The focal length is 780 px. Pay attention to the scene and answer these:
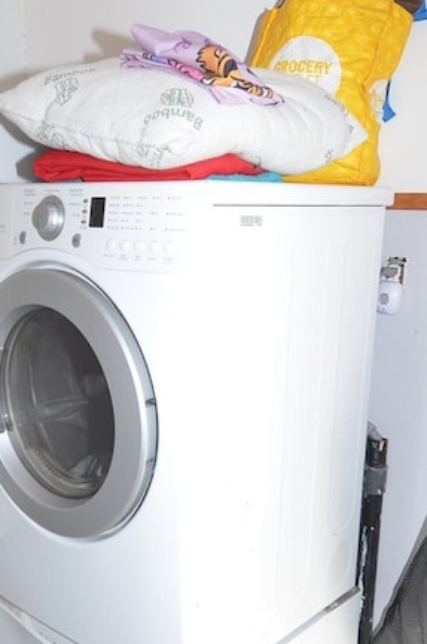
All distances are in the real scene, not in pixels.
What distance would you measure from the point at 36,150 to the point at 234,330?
2.69 ft

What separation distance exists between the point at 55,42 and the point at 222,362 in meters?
1.54

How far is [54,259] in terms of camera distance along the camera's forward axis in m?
1.33

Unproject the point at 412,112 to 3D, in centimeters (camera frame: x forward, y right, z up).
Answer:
(170, 41, 44)

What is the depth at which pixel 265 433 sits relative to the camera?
1.36m

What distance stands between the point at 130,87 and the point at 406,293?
0.79m

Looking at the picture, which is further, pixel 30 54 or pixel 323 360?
pixel 30 54

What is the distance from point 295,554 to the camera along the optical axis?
1518 mm

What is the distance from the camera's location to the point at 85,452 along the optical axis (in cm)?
150

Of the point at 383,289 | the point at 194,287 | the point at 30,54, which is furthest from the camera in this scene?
the point at 30,54

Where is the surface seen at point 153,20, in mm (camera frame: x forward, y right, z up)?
(2100, -163, 799)

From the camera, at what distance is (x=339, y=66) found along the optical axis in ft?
5.25

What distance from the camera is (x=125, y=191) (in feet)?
4.01

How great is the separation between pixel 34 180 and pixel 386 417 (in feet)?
3.17

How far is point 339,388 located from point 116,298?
0.54 metres

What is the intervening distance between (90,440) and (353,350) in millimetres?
549

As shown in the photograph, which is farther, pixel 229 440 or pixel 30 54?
pixel 30 54

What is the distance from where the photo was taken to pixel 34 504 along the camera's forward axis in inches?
57.1

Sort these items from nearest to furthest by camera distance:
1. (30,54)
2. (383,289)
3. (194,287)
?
(194,287) < (383,289) < (30,54)

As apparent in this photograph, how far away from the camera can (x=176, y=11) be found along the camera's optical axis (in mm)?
2039

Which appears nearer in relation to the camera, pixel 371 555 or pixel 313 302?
pixel 313 302

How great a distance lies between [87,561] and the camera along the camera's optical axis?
138cm

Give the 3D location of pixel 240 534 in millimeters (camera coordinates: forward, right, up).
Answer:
(1351, 45, -371)
